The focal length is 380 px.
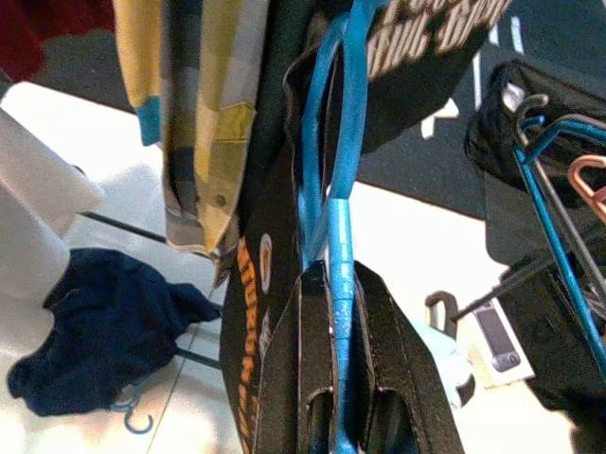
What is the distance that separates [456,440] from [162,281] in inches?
31.70

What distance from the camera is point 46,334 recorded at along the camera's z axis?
689 mm

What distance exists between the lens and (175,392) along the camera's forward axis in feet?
2.701

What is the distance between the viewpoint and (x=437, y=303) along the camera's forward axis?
3.075 ft

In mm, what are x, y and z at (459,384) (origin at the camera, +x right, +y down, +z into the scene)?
(306, 325, 741)

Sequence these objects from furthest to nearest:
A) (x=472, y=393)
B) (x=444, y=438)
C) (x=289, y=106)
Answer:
(x=472, y=393) > (x=289, y=106) > (x=444, y=438)

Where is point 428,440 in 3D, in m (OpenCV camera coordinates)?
(0.020, 0.035, 0.060)

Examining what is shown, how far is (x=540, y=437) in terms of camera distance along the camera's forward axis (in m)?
0.865

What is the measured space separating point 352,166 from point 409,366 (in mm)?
52

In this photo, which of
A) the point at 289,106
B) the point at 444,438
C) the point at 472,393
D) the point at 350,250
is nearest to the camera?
the point at 444,438

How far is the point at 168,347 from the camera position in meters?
0.743

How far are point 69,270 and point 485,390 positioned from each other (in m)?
0.964

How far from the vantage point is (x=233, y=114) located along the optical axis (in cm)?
20.1

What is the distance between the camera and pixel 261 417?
0.065 meters

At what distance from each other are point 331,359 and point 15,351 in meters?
0.808

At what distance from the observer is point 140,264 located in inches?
32.32

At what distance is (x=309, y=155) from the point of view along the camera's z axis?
0.146m

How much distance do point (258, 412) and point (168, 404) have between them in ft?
2.873

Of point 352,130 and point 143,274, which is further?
point 143,274

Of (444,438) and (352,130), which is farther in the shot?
(352,130)

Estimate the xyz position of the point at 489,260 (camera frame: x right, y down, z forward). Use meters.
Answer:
(0.517, 0.117, 1.059)

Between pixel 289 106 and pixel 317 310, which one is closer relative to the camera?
pixel 317 310

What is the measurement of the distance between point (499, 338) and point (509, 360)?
53 millimetres
